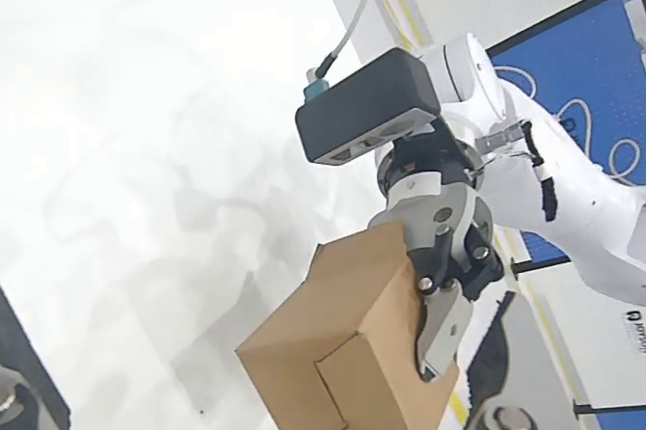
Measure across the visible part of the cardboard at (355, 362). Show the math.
Actual size: about 8.5 cm
Endpoints: (263, 399), (414, 340)
Apparent size = sqrt((414 - 263)^2 + (399 - 340)^2) = 162 px
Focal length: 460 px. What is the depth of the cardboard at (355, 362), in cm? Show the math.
Distance = focal length * actual size / apparent size = 460 * 8.5 / 162 = 24.1 cm
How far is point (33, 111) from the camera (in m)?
0.269
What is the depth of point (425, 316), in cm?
25.4
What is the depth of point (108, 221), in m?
0.293
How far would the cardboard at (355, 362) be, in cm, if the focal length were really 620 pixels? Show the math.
Distance = focal length * actual size / apparent size = 620 * 8.5 / 162 = 32.5 cm
